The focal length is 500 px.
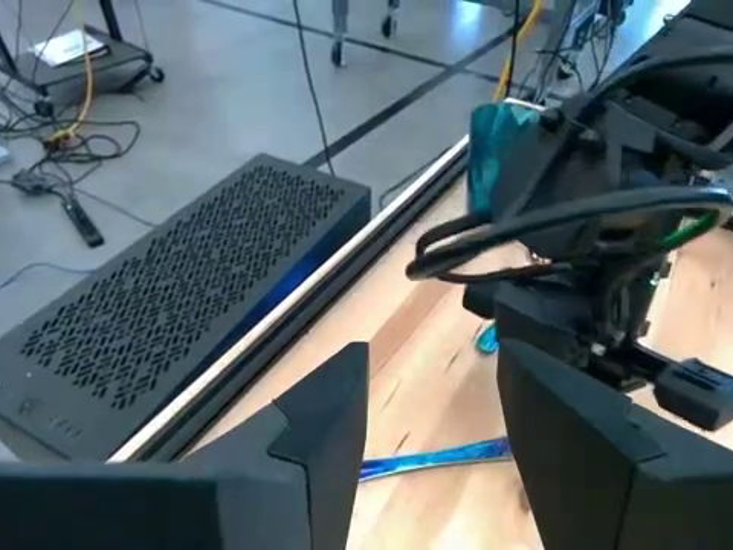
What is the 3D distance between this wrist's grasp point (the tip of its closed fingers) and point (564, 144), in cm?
16.3

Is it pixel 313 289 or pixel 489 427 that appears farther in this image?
pixel 313 289

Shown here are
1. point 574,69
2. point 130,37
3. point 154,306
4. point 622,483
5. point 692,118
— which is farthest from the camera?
point 130,37

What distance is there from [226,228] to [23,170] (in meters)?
1.64

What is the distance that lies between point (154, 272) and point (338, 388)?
2.303 feet

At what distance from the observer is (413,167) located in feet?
6.74

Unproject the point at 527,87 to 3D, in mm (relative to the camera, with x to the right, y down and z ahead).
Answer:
(771, -892, 2321)

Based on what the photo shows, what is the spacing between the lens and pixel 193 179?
1.97 metres

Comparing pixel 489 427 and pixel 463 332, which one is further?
pixel 463 332

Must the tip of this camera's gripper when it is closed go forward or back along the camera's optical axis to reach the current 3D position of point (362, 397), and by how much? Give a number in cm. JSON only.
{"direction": "back", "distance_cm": 2.0}

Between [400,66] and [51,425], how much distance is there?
8.899 ft

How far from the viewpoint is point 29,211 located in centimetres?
177.5

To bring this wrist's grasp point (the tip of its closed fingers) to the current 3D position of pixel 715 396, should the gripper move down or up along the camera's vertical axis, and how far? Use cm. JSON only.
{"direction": "down", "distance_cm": 4.3}

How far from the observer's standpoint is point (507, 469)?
0.35m

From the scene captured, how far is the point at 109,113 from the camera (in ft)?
7.70

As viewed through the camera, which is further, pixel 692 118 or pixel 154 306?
pixel 154 306

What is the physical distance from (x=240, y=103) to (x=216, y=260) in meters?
1.94

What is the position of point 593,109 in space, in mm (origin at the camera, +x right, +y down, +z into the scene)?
(104, -76, 221)

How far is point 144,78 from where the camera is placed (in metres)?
2.60

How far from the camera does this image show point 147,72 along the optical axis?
252.1 centimetres

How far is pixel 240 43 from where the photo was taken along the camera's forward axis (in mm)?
3016

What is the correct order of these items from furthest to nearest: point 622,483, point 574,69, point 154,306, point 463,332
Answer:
point 574,69 > point 154,306 > point 463,332 > point 622,483

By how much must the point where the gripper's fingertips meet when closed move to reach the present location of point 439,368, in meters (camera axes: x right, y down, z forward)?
(0.046, 0.060, 0.311)

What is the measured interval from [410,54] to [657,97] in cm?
297.2

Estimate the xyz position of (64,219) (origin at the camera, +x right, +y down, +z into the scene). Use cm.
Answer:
(-103.1, -19.1, 174.6)

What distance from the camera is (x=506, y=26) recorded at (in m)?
3.36

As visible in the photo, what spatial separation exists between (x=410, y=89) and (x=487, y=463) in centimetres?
251.5
